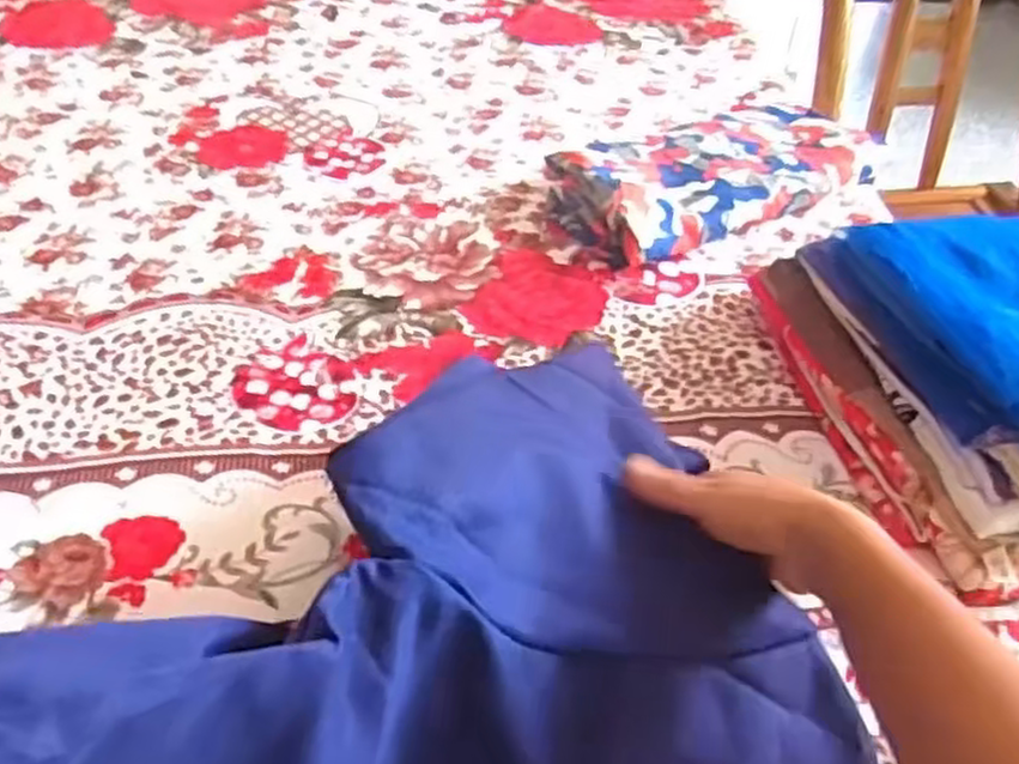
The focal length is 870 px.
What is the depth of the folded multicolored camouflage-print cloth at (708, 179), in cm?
80.8
